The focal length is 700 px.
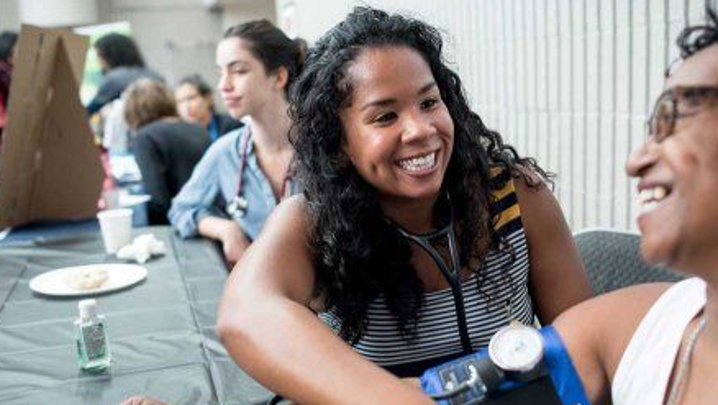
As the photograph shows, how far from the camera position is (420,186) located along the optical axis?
4.28 feet

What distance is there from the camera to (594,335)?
1.00 m

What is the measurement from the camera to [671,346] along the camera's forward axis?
0.89 meters

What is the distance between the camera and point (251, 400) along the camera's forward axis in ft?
4.27

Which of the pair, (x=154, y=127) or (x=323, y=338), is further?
(x=154, y=127)

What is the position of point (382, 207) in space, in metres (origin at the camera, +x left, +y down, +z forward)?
(-0.05, 0.01, 1.41)

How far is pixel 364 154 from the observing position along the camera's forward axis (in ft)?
4.33

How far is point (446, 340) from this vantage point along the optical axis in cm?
137

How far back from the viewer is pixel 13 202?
2.69 meters

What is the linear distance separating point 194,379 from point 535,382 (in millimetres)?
711

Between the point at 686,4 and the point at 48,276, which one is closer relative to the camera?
the point at 686,4

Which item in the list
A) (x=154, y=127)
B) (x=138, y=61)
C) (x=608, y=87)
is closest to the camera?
(x=608, y=87)

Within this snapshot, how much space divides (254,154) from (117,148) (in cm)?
318

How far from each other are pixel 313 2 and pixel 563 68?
11.4ft

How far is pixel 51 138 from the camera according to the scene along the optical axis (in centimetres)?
270

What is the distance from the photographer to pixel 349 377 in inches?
39.1

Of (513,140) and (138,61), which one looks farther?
(138,61)

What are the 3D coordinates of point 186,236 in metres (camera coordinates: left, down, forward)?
(0.63, 0.12, 2.56)

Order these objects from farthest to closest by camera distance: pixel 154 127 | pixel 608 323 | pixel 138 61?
pixel 138 61
pixel 154 127
pixel 608 323

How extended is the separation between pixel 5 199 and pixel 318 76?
70.0 inches

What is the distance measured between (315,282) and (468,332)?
1.04ft

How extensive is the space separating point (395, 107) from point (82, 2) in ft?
32.8

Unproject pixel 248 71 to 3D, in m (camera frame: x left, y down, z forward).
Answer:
(0.39, -0.47, 2.51)
